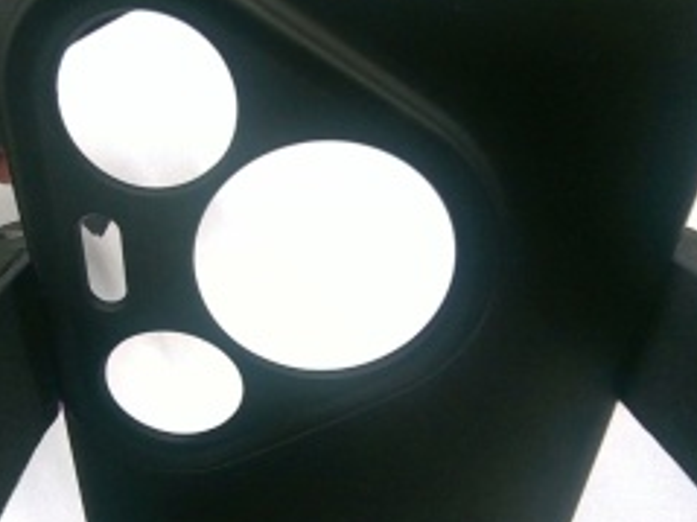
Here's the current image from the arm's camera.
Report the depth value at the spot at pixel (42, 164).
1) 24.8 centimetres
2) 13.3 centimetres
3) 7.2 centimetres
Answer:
3)
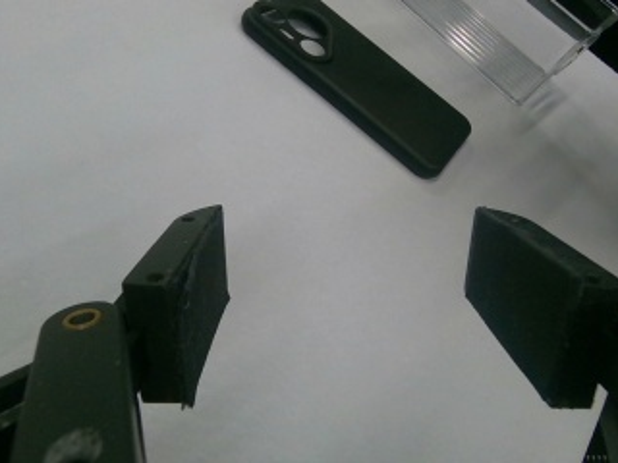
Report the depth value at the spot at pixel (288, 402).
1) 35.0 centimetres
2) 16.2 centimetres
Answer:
2)
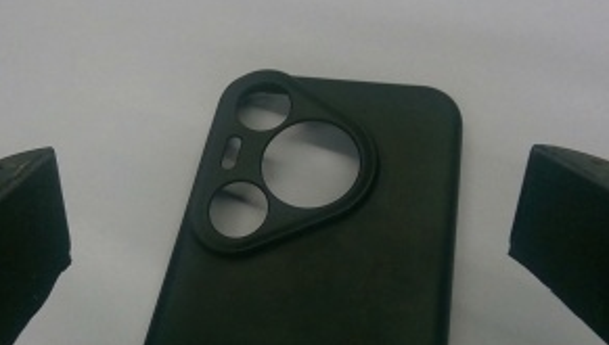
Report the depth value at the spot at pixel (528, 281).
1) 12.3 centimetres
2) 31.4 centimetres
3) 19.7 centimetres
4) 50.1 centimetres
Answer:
1)
